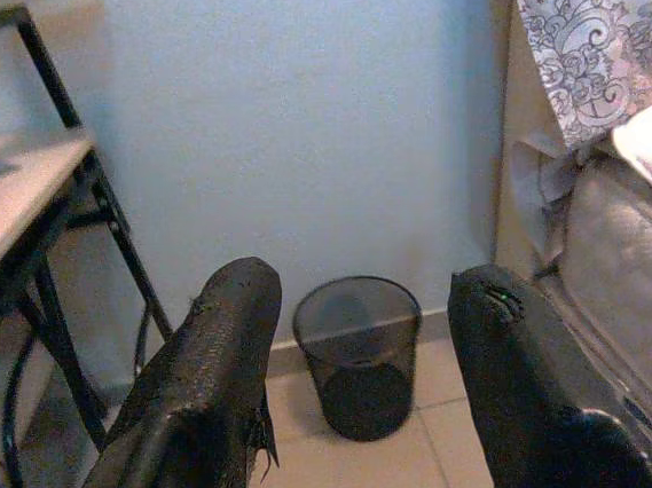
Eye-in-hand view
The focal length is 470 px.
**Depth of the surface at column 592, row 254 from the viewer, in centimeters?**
Approx. 71.0 cm

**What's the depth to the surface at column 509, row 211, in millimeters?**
Approx. 894 mm

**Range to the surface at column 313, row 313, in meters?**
Approx. 1.038 m

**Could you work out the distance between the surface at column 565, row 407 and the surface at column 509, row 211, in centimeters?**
Approx. 89.9 cm

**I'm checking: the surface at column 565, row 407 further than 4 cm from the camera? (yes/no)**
Yes

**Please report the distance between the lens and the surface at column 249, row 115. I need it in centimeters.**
Approx. 83.1 cm

